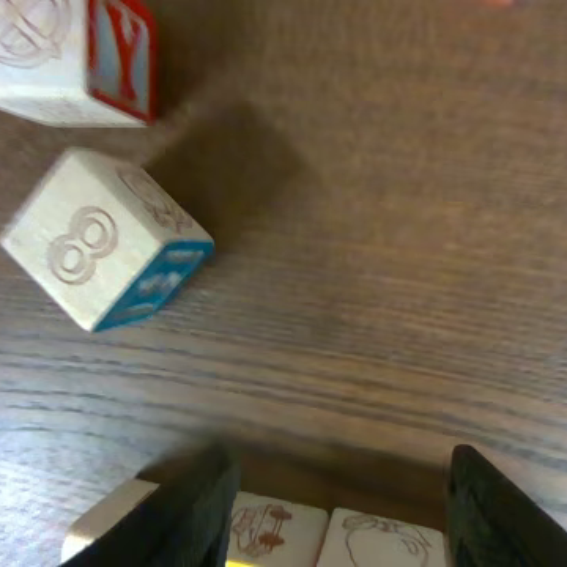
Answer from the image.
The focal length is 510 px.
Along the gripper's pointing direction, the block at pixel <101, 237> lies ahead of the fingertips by 4 cm.
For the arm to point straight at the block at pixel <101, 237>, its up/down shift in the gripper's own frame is 3 cm up.
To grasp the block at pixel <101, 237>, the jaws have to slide left.
